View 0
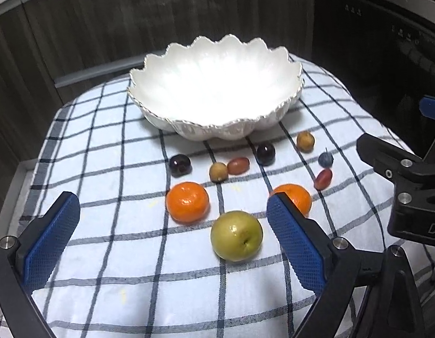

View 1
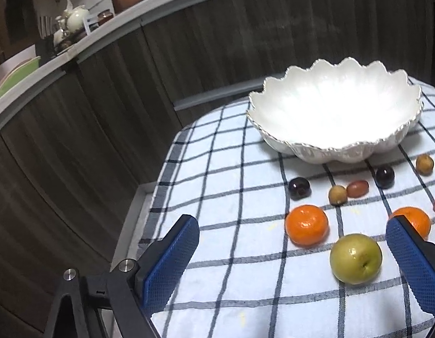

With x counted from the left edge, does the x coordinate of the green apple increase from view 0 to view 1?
Yes.
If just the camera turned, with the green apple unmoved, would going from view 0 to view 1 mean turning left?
Yes.
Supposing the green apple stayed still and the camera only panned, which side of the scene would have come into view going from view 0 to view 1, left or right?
Left.
